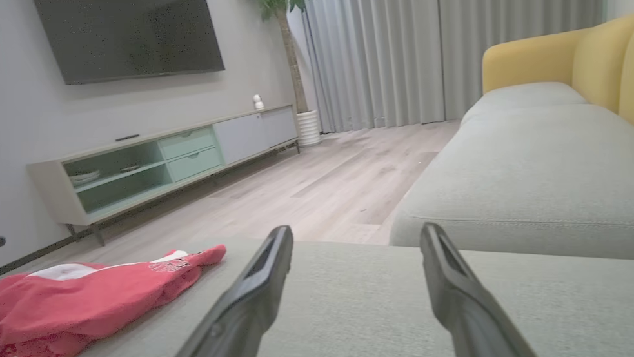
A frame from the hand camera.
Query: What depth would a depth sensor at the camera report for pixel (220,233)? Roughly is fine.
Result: About 1.6 m.
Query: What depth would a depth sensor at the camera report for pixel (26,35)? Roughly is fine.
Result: About 1.9 m.
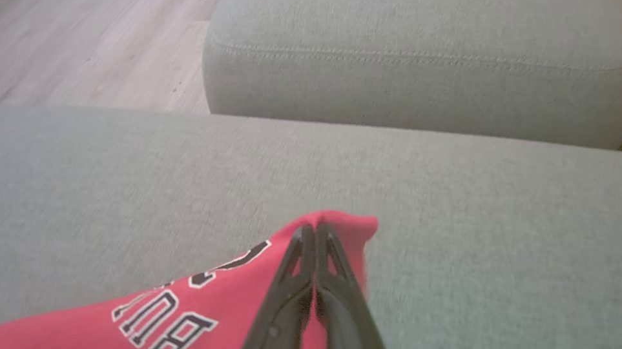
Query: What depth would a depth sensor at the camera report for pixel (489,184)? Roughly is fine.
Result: About 0.2 m.
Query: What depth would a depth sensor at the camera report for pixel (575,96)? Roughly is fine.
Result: About 0.3 m.
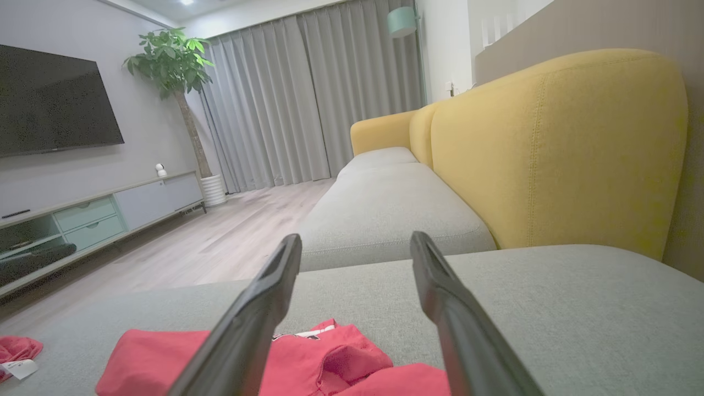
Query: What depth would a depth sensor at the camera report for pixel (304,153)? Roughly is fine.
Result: About 3.9 m.
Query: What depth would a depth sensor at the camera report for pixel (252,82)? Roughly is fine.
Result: About 3.7 m.
